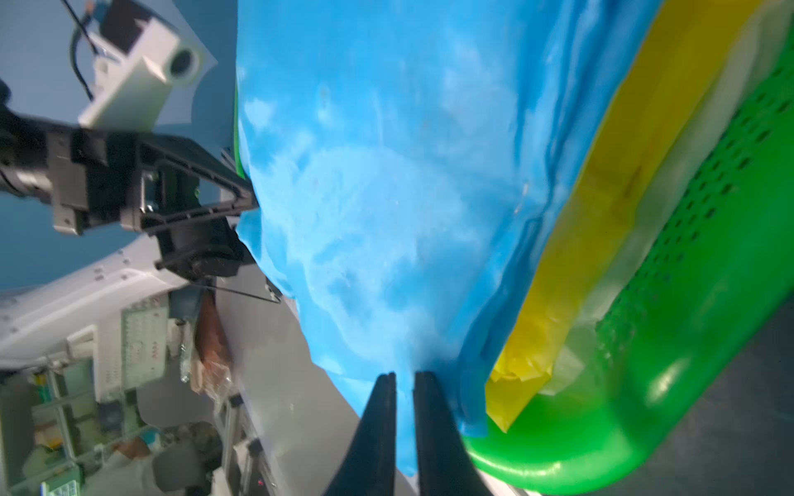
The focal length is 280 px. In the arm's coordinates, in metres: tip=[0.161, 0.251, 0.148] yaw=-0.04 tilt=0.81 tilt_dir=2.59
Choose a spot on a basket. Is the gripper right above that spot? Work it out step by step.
Basket: pixel (687, 300)
Where the gripper would land: (397, 399)
Error right in the image ≈ 0.070 m
Error up in the image ≈ 0.035 m
Image right, in the arm's axes = (cos(yaw), sin(yaw)) = (cos(-0.04), sin(-0.04)) = (0.999, -0.040)
Image up, in the arm's axes = (-sin(yaw), cos(yaw)) = (0.040, 0.999)
Move = error right * image right + error up * image up = 0.070 * (0.999, -0.040) + 0.035 * (0.040, 0.999) = (0.071, 0.032) m
New position = tip + move = (0.161, 0.251) + (0.071, 0.032) = (0.232, 0.283) m
Length of the move = sqrt(0.071^2 + 0.032^2) = 0.078 m
Lined up (within 0.02 m)? 0.078 >= 0.02, so no
